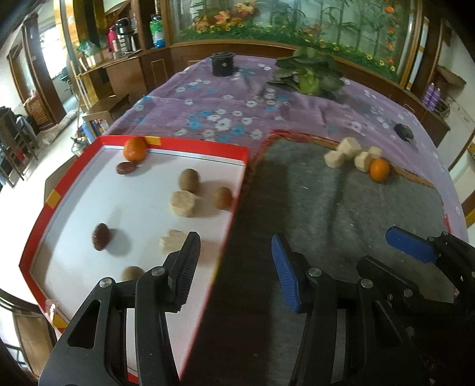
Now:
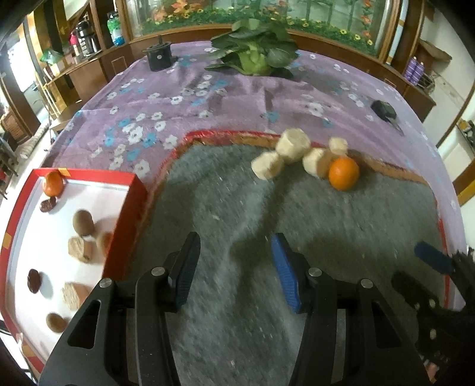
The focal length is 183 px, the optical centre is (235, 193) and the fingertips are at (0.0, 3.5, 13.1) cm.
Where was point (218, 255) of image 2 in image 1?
[309, 212]
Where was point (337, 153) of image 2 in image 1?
[375, 157]
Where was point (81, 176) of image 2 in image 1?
[177, 146]
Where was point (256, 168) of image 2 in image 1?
[328, 160]
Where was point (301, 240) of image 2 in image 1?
[357, 209]
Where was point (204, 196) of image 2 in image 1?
[295, 173]
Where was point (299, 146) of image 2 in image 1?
[354, 148]
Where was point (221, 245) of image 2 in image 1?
[311, 206]
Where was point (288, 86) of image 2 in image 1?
[335, 107]
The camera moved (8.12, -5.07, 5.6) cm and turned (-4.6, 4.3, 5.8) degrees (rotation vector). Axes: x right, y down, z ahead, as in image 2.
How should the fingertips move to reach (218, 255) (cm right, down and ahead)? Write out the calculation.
Same point in image 1: (309, 212)
Lens distortion: too large to triangulate
Depth by eye ≈ 13.7 cm
Right of the camera ≈ -1.4 cm
Down from the camera ≈ 4.8 cm
Offset = (right, down, depth) − fingertips = (-1.4, 4.8, 13.7) − (0.0, 3.5, 13.1) = (-1.4, 1.3, 0.6) cm
Between the fingers? maybe
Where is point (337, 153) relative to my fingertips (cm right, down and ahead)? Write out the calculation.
Same point in image 1: (375, 157)
Lens distortion: too large to triangulate
Depth by eye ≈ 16.5 cm
Right of the camera ≈ 10.6 cm
Down from the camera ≈ -4.1 cm
Offset = (right, down, depth) − fingertips = (10.6, -4.1, 16.5) − (0.0, 3.5, 13.1) = (10.6, -7.6, 3.4) cm
Between the fingers? no
